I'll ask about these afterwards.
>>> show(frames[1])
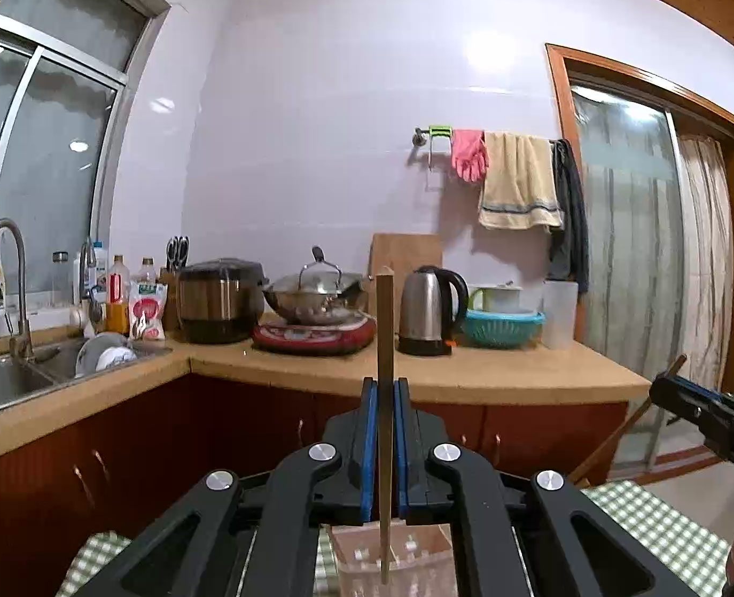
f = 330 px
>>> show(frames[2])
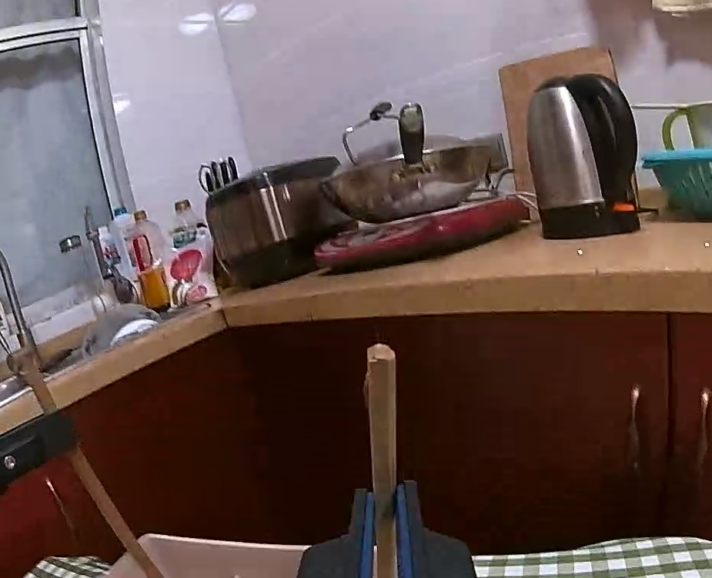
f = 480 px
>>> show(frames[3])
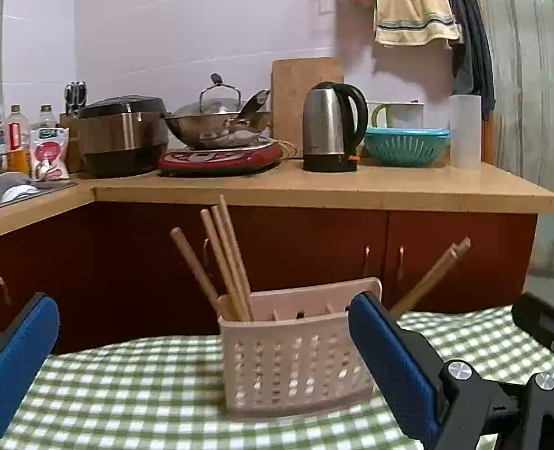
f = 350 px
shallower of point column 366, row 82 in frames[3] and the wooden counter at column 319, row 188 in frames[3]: The wooden counter at column 319, row 188 in frames[3].
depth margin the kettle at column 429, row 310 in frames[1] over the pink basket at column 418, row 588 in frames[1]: 592 mm.
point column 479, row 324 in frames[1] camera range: 890 mm.
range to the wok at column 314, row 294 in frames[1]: 842 mm.
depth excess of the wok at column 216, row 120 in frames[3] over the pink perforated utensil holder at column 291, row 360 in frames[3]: 545 mm.
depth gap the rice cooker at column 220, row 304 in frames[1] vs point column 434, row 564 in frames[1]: 638 mm.
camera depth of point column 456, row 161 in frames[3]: 955 mm.
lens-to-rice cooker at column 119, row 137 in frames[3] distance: 914 mm.
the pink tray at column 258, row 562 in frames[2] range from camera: 200 mm.
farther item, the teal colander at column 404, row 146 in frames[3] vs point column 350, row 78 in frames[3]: Point column 350, row 78 in frames[3].
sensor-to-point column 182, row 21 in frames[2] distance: 1422 mm.
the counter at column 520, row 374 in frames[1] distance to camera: 662 mm.
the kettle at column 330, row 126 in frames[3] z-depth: 867 mm.
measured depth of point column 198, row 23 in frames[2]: 1468 mm.
